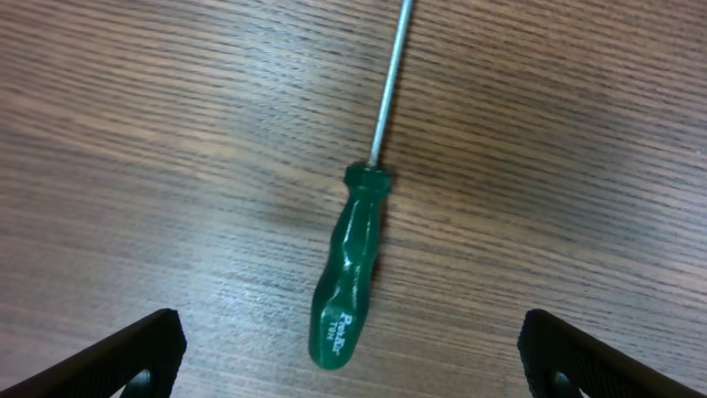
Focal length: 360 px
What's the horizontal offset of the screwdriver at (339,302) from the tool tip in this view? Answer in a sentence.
Seen from the wrist camera, the screwdriver at (339,302) is offset from the fingertips by 0.4 cm left.
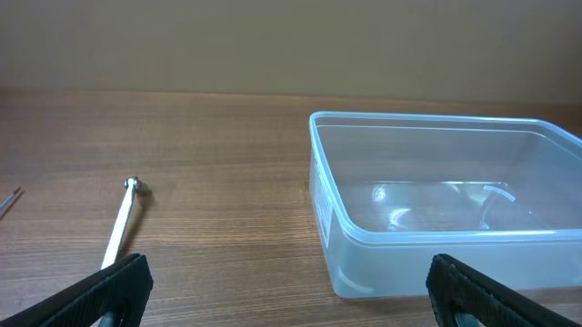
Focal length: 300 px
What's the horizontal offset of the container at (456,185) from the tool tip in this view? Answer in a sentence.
Seen from the wrist camera, the container at (456,185) is offset from the fingertips by 22.5 cm right.
